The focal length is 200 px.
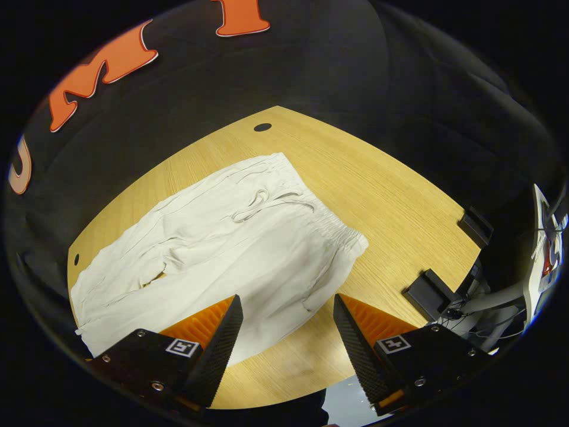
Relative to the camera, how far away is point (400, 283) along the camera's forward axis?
0.663ft

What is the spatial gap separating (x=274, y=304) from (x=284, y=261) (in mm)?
64

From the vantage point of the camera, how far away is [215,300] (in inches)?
8.12

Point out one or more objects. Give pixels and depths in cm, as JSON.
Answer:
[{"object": "white trousers", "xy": [226, 249], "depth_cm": 25.5}, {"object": "counter", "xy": [376, 196], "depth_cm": 29.3}]

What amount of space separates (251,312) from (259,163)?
298 millimetres

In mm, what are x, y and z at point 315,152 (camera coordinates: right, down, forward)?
(65, -147, 382)

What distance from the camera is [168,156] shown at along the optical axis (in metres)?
0.48

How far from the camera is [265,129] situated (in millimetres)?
476

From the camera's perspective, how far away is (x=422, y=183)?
0.967 ft

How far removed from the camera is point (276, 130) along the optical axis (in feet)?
1.53

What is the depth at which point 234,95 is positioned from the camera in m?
0.45

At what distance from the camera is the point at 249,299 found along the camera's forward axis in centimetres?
20.4

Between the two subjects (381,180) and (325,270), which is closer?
(325,270)

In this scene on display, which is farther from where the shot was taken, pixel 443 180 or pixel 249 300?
pixel 443 180

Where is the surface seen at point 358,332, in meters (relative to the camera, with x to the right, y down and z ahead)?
(0.043, 0.078, 0.084)

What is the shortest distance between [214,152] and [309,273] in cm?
39.9

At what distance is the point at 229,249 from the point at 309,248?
0.364 feet
